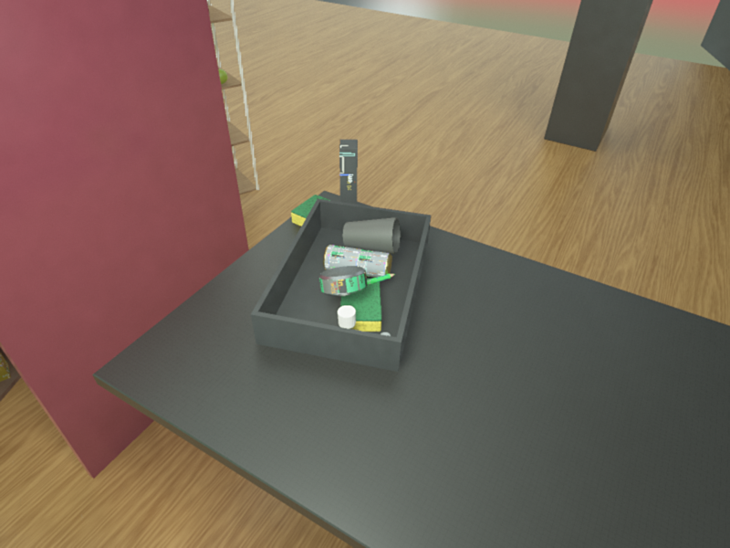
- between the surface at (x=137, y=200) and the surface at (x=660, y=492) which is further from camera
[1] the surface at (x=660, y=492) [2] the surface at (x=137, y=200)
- 2
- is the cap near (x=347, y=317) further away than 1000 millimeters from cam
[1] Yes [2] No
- 2
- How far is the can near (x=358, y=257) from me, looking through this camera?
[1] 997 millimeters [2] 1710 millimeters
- 1
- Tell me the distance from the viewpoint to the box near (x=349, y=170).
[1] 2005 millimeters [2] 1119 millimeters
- 2
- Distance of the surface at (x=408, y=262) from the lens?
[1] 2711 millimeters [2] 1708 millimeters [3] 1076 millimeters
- 3
